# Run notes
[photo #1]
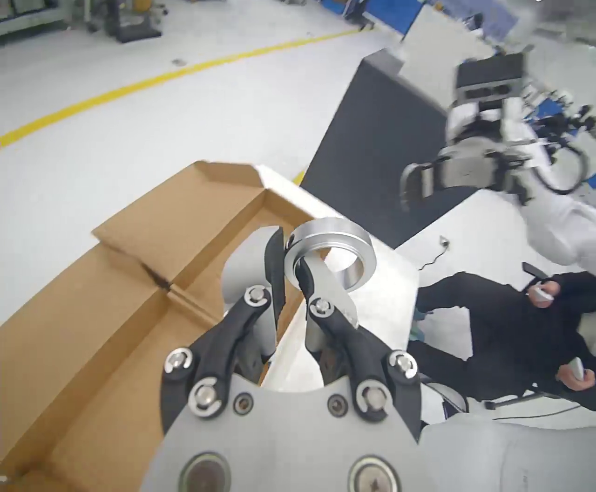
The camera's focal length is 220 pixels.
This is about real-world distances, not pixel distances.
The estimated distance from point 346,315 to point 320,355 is two centimetres.
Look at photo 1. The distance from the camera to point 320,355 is nine centimetres.
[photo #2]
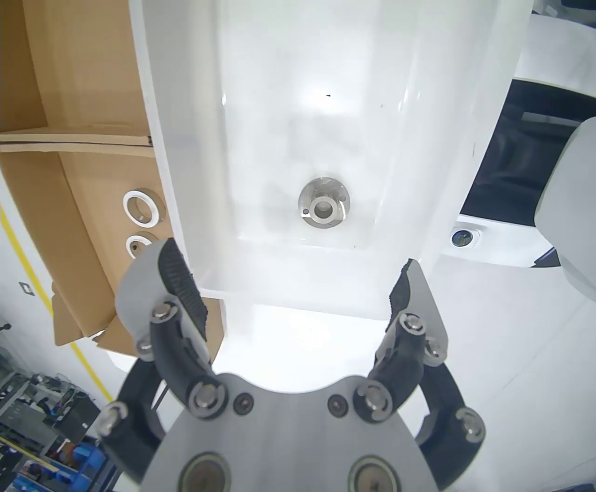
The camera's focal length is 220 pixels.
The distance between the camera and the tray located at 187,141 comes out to nineteen centimetres.
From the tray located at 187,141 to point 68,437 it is three hundred ninety-six centimetres.
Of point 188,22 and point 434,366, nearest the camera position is point 434,366.
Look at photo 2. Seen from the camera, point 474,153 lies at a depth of twenty centimetres.
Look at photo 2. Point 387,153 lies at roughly twenty-one centimetres from the camera.
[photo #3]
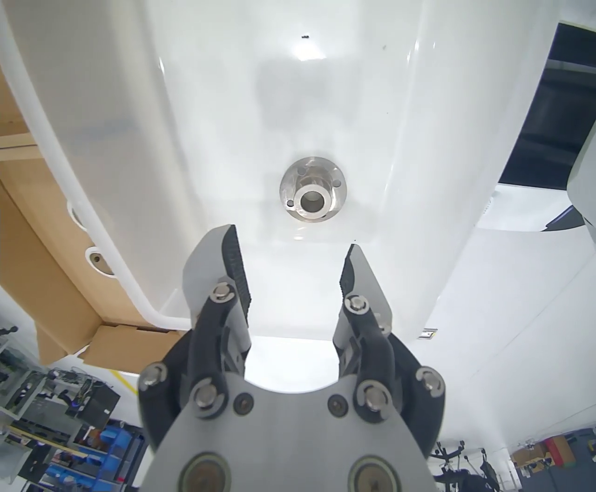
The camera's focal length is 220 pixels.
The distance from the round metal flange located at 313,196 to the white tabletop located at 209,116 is ten centimetres.
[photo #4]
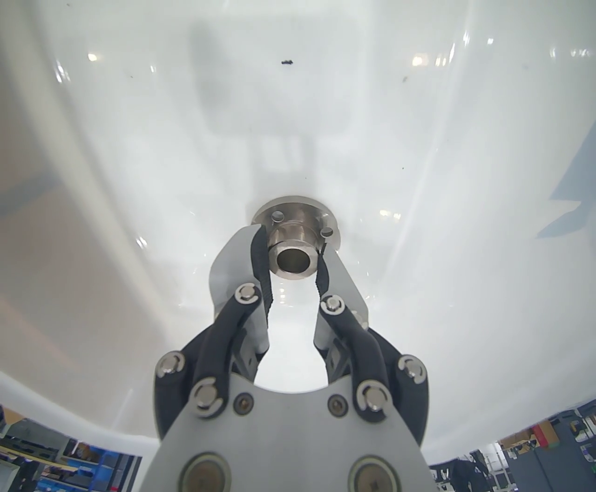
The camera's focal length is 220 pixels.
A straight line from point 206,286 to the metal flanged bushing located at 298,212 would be ten centimetres long.
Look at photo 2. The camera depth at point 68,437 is two hundred twenty-six centimetres.
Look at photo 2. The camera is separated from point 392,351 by seven centimetres.
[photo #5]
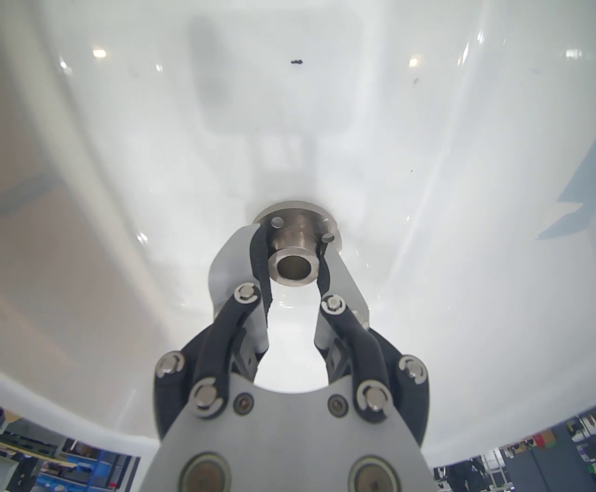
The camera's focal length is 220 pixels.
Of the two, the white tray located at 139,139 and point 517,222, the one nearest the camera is the white tray located at 139,139.
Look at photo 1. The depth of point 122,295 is thirty-seven centimetres.
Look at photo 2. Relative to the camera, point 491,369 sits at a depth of one hundred forty-four centimetres.
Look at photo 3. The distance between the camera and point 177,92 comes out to fifteen centimetres.
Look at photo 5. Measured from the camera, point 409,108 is nine centimetres away.
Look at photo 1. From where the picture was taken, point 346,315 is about nine centimetres away.
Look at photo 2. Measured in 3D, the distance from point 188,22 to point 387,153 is twenty-one centimetres.
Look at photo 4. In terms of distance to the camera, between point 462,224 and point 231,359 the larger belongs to point 462,224.
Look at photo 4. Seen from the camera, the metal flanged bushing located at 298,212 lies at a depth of twelve centimetres.
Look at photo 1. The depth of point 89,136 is one hundred thirty-three centimetres.
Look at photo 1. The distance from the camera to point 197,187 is sixty-one centimetres.
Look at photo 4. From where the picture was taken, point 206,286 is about seventeen centimetres away.
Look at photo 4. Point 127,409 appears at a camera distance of thirteen centimetres.
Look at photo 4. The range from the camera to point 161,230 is fourteen centimetres.
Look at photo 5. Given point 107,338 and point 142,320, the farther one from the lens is point 142,320.
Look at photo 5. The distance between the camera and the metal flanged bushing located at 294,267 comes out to thirteen centimetres.
